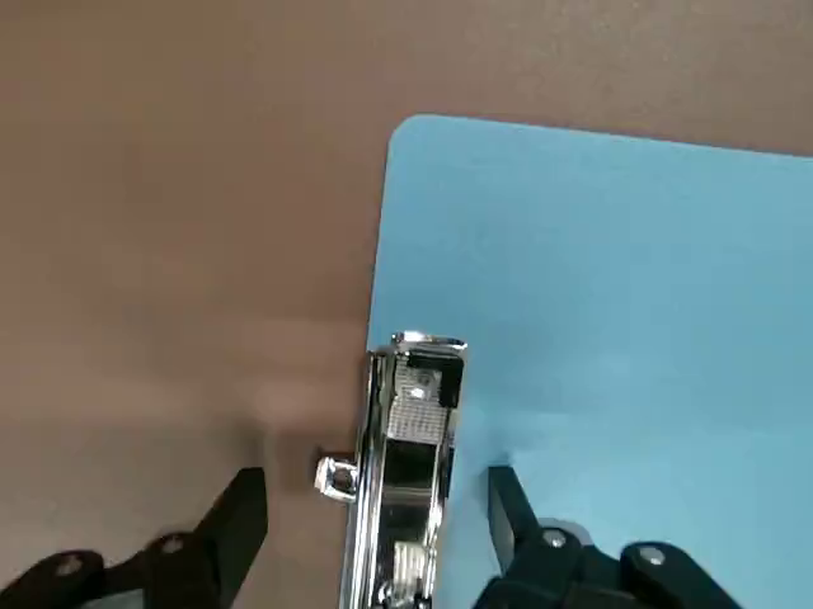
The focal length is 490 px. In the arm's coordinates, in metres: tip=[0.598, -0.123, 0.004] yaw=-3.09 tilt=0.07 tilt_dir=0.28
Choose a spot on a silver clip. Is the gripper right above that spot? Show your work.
Silver clip: at (409, 449)
Spot straight below the gripper: (381, 478)
Gap right in the picture ≈ 0.010 m
Gap up in the picture ≈ 0.015 m
Picture right, in the arm's axes = (cos(yaw), sin(yaw)) = (cos(-3.09), sin(-3.09)) = (-0.999, -0.052)
Picture up, in the arm's axes = (-sin(yaw), cos(yaw)) = (0.052, -0.999)
Move = gap right * picture right + gap up * picture up = 0.010 * (-0.999, -0.052) + 0.015 * (0.052, -0.999) = (-0.009, -0.016) m
Goal = tip + move = (0.598, -0.123) + (-0.009, -0.016) = (0.589, -0.139) m
Distance to move = sqrt((-0.009)^2 + (-0.016)^2) = 0.018 m
Lined up (within 0.02 m)? 0.018 < 0.02, so yes
